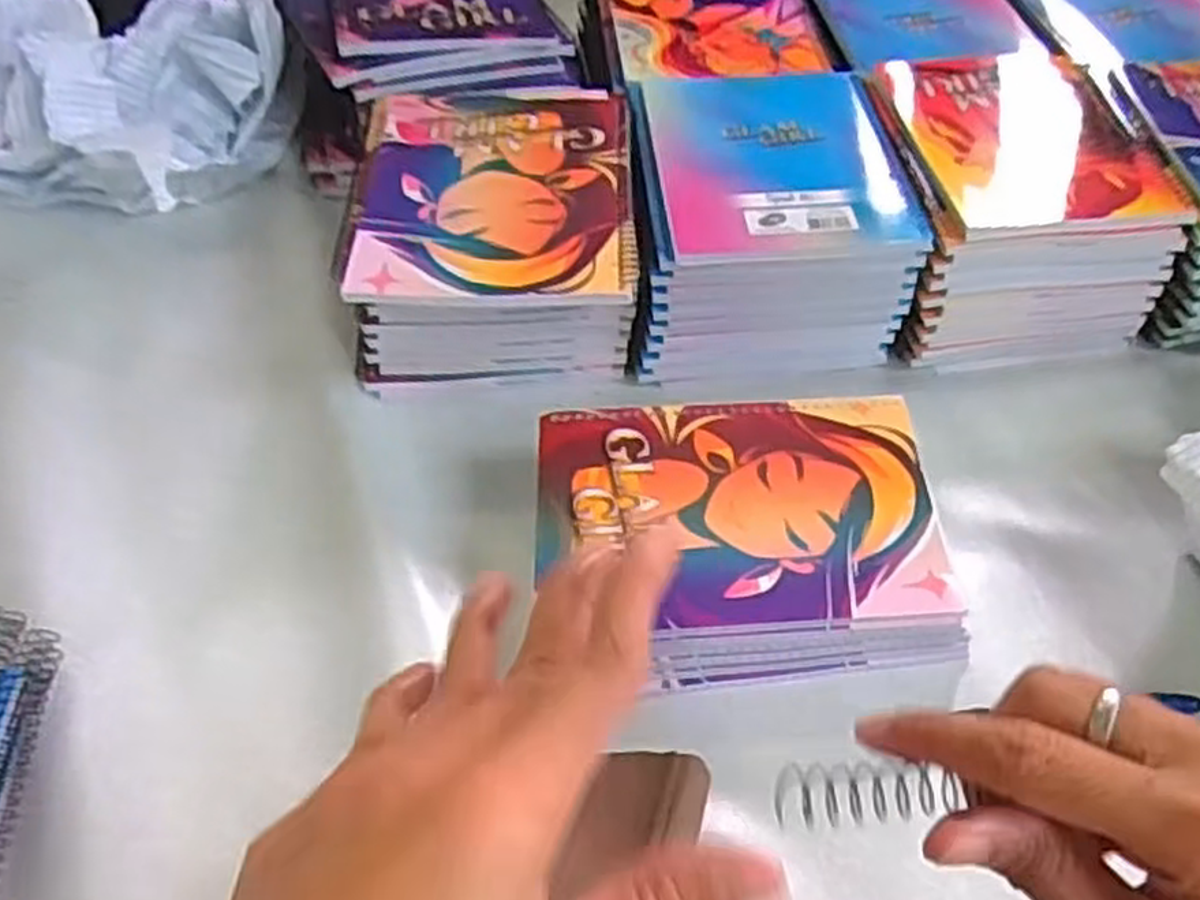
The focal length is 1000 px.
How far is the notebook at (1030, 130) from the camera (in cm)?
65.5
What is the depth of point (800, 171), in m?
0.62
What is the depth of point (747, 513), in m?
0.50
